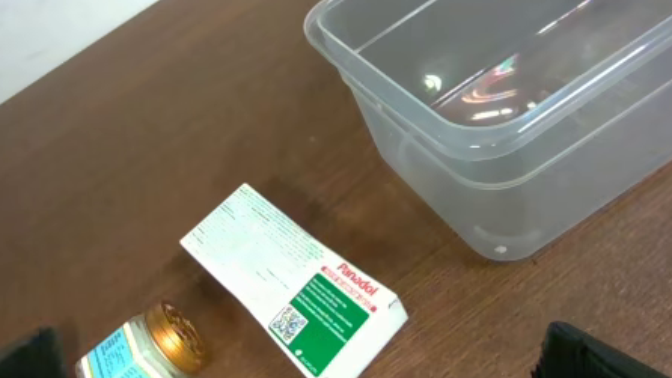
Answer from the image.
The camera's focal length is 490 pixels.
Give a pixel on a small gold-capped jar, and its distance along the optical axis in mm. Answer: x=136, y=356, 219 mm
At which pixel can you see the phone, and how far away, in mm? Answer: There isn't a phone in this view.
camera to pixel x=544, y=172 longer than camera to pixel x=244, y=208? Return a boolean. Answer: false
